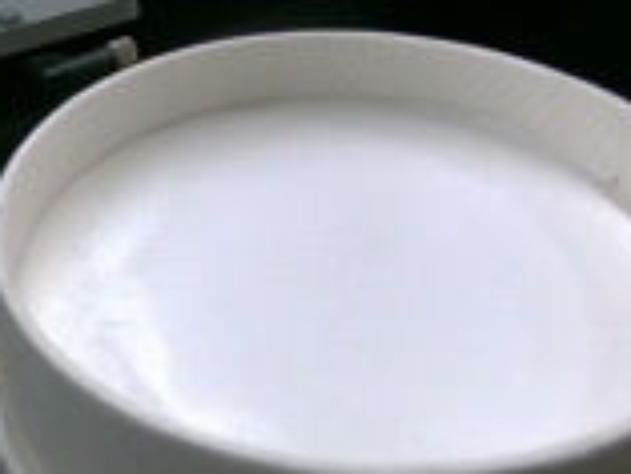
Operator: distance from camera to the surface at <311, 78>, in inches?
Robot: Depth: 3.3 in.
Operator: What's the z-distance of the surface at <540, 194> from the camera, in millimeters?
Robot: Depth: 76 mm.
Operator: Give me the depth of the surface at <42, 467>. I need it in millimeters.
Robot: 61 mm or so.
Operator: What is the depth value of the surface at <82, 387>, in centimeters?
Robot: Looks like 5.3 cm.
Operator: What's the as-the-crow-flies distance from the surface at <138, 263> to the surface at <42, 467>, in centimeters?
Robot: Close to 1.7 cm.
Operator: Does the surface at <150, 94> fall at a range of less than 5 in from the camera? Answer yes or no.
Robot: yes
